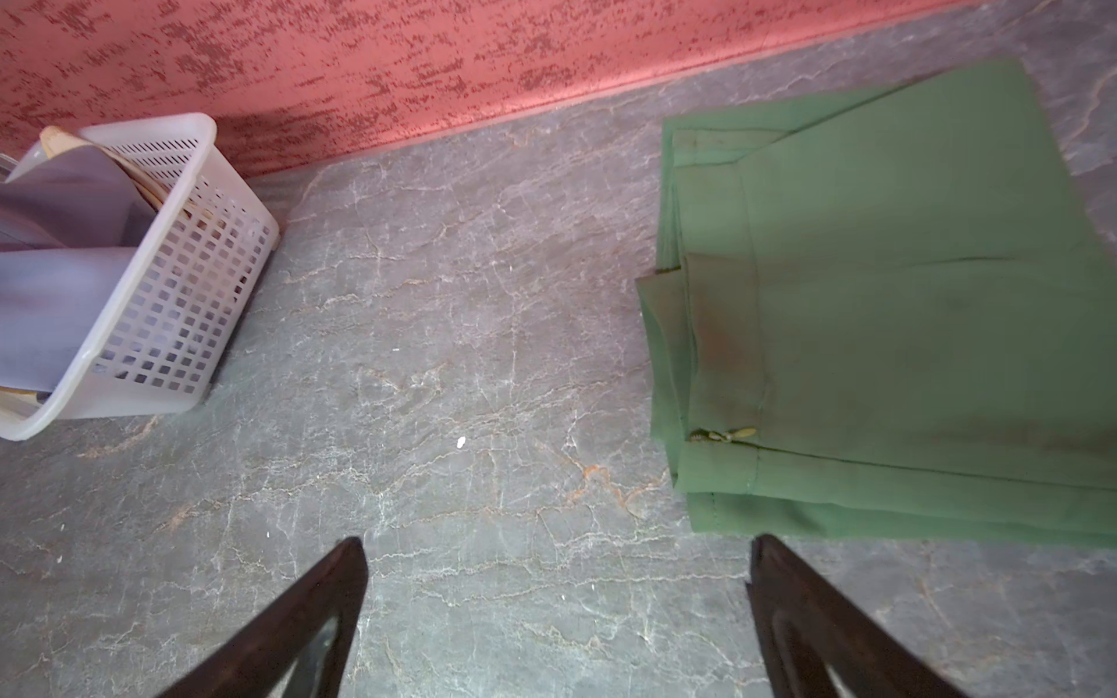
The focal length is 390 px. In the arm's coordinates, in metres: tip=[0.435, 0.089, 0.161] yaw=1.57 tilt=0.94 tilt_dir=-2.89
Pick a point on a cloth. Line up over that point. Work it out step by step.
Cloth: pixel (878, 299)
Spot straight below the gripper: (638, 548)
Offset right in the picture ≈ 0.134 m
Offset up in the picture ≈ 0.108 m
Picture right, in the arm's axes = (cos(yaw), sin(yaw)) = (cos(1.57), sin(1.57)) = (0.001, 1.000)
Picture up, in the arm's axes = (-sin(yaw), cos(yaw)) = (-1.000, 0.001)
Move = offset right · picture right + offset up · picture up = 0.134 · (0.001, 1.000) + 0.108 · (-1.000, 0.001) = (-0.108, 0.134) m
New position = tip + move = (0.435, 0.089) + (-0.108, 0.134) = (0.327, 0.223) m
Length of the move = √((-0.108)² + 0.134²) = 0.172 m
Lined up already (within 0.02 m)? 0.172 ≥ 0.02, so no
